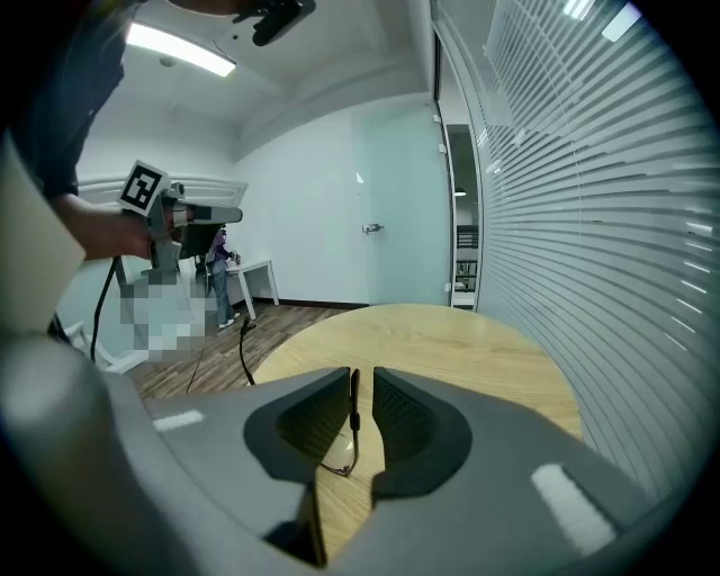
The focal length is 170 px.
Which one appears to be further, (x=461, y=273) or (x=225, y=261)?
(x=225, y=261)

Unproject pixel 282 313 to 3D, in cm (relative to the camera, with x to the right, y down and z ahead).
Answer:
(-109.0, 39.2, 226.2)

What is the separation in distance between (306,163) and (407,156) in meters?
1.174

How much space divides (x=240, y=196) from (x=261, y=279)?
1.407 metres

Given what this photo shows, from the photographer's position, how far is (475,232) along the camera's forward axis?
1.588 metres

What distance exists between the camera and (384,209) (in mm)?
1602

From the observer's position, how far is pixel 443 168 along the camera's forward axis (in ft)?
4.215

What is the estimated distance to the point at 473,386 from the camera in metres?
0.220

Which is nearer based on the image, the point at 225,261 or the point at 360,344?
the point at 360,344

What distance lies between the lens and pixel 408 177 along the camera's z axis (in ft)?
4.656

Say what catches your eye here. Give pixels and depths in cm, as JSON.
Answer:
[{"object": "person", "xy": [215, 276], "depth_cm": 188.6}]

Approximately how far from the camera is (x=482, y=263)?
2.337 feet

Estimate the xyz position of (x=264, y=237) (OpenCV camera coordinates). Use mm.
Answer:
(-1407, -703, 2275)

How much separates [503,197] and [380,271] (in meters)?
1.400

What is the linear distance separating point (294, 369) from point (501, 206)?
32.20 inches

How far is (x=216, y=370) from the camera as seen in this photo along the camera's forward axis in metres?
1.162

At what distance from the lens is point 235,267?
6.801 feet

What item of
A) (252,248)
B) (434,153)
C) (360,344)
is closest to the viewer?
(360,344)
